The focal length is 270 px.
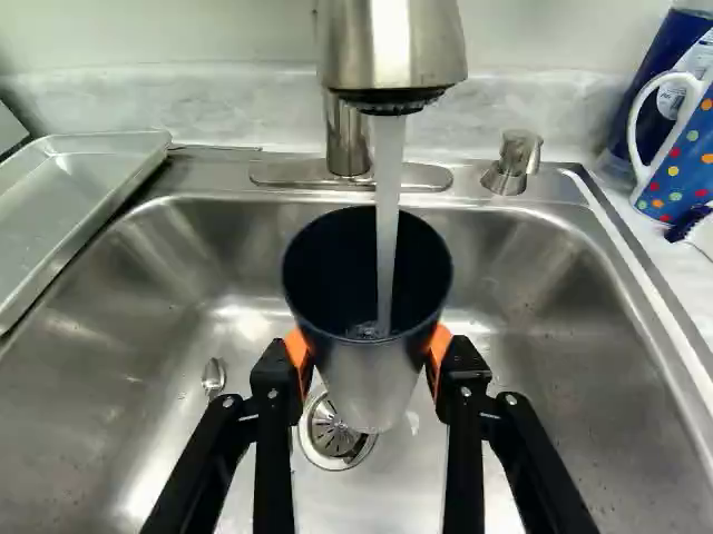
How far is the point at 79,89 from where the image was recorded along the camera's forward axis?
0.350 meters

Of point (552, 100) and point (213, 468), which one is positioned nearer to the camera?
point (213, 468)

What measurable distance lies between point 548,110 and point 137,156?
0.573 m

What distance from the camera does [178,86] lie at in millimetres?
345

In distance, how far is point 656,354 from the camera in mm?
207

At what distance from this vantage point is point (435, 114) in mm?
351

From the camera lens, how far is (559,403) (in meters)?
0.305

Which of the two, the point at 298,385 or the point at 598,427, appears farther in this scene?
the point at 598,427

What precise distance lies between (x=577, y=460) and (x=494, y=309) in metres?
0.198

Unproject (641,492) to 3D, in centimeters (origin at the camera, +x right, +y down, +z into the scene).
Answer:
(21.3, 16.6, 19.6)

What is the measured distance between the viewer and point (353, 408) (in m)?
0.139

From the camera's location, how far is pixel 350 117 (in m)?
0.258

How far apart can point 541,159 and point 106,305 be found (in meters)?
0.581

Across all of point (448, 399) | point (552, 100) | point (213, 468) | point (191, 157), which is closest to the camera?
point (213, 468)

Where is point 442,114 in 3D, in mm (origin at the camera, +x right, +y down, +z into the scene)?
(100, -221, 351)

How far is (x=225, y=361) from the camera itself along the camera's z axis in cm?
41.1

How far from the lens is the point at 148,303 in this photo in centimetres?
33.9

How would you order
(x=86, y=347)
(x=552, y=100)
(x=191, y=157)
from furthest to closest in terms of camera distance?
1. (x=191, y=157)
2. (x=552, y=100)
3. (x=86, y=347)

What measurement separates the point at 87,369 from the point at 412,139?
1.577ft

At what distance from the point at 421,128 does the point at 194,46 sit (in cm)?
31.4

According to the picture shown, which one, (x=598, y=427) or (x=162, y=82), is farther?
(x=162, y=82)

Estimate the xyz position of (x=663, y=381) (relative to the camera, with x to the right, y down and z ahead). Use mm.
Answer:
(227, 78, 197)

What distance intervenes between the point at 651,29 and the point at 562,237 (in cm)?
27.0
